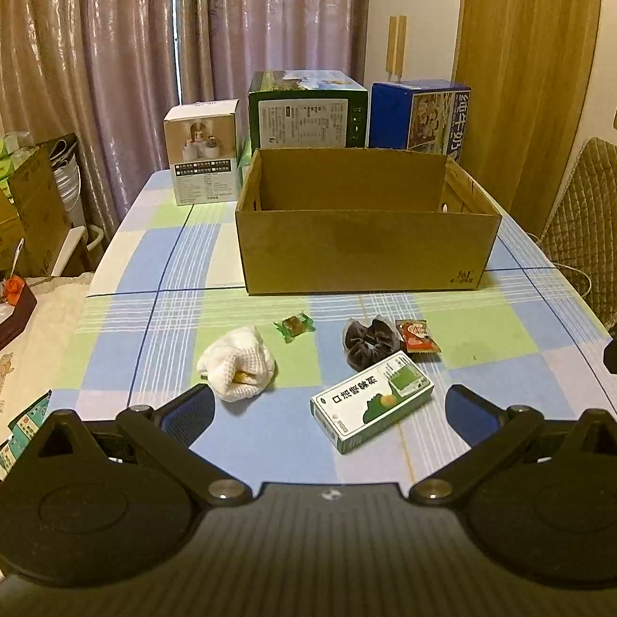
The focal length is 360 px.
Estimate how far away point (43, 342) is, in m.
0.705
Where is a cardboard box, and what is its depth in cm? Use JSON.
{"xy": [325, 219], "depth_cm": 40.3}
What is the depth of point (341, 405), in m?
0.326
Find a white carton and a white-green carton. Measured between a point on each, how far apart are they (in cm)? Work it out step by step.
White carton: pixel (201, 131), depth: about 55.5 cm
White-green carton: pixel (370, 401), depth: about 33.0 cm
Offset in the image plane: about 48.4 cm
Depth offset = 55.5 - 33.0 = 22.5 cm
Distance = sqrt(offset in the image plane^2 + depth offset^2) = sqrt(48.4^2 + 22.5^2) = 53.4 cm
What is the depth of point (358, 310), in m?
0.469
